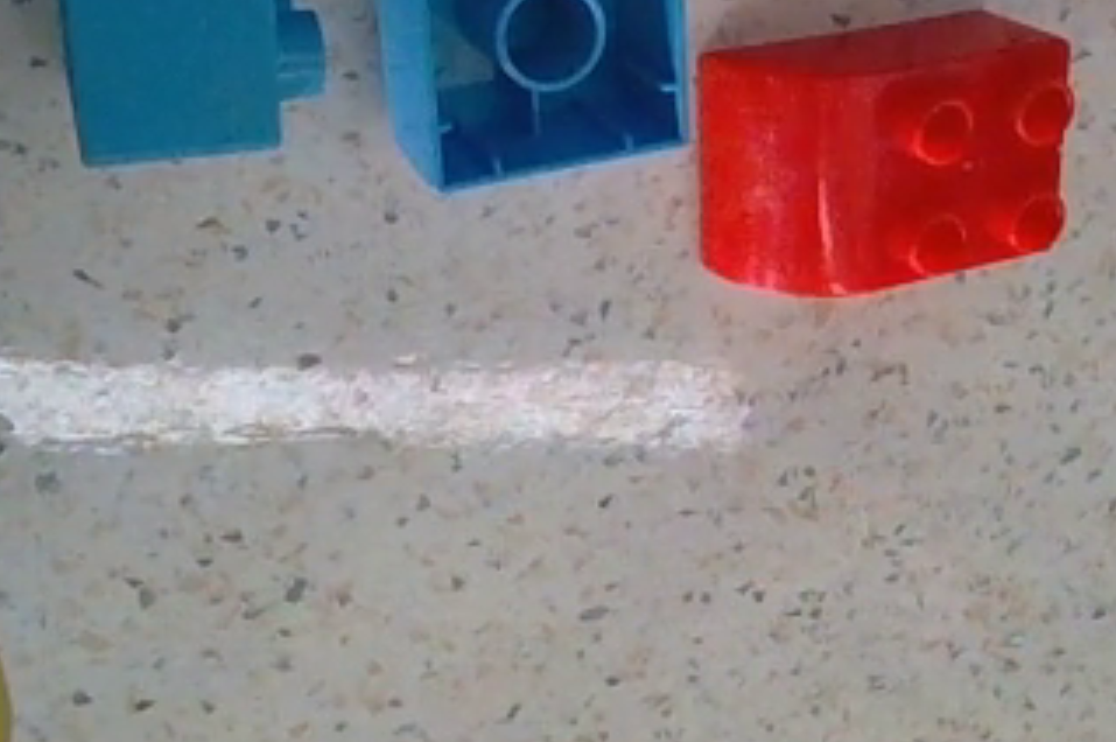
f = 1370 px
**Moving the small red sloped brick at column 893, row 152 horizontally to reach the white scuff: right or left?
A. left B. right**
A. left

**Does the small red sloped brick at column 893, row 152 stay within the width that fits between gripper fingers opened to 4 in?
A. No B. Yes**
B. Yes

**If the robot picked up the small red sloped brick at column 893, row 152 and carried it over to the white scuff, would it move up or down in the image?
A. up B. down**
B. down

